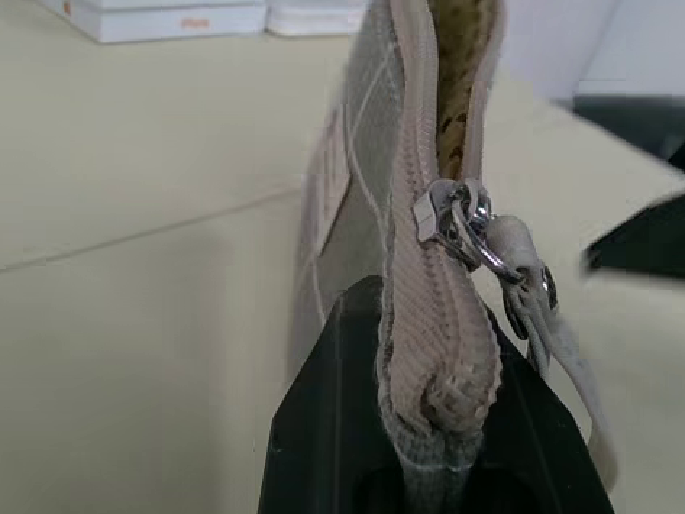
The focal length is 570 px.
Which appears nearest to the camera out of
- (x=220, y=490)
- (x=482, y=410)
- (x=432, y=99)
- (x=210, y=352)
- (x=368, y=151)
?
(x=482, y=410)

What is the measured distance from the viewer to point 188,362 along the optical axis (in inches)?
8.35

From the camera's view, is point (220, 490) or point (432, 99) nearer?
point (432, 99)

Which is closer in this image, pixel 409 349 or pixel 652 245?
pixel 409 349

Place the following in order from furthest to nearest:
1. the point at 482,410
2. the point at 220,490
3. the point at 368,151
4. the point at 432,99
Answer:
the point at 220,490, the point at 368,151, the point at 432,99, the point at 482,410

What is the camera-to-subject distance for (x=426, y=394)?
0.190 feet

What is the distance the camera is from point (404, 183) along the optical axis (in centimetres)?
8.1

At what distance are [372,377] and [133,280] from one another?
196 millimetres

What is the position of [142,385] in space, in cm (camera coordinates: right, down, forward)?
(-6.9, 4.5, 19.9)

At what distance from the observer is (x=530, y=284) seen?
2.70 inches

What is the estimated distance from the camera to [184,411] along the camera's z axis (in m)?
0.195

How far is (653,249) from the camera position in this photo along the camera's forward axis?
5.50 inches

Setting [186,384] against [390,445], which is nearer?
[390,445]

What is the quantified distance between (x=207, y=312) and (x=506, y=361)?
18.3cm

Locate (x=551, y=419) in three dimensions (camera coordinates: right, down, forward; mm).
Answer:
(23, 18, 62)

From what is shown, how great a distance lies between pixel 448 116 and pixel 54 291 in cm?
18.5

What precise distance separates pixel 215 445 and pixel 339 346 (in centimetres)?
13.5

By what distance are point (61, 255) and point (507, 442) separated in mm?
227

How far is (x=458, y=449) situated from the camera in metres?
0.058

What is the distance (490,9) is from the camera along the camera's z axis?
122mm

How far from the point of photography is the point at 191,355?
21.6 cm

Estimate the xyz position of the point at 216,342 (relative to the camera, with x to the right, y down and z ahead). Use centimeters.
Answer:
(-4.9, 3.3, 22.4)
